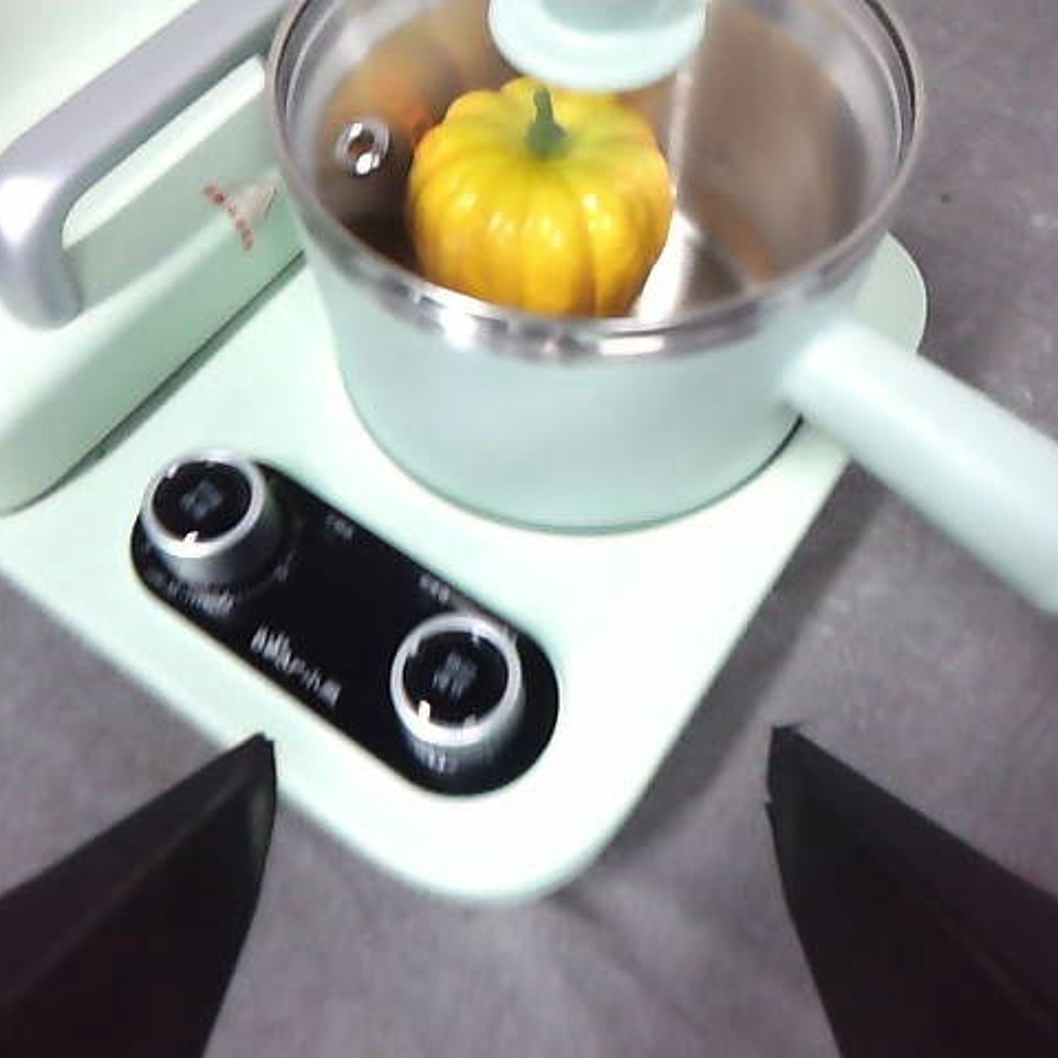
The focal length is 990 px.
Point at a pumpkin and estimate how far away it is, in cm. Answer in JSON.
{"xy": [538, 197], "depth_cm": 27.9}
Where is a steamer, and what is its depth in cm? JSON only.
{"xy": [567, 422], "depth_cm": 23.6}
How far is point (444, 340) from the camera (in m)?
0.221
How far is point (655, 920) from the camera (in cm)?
28.8
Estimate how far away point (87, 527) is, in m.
0.287
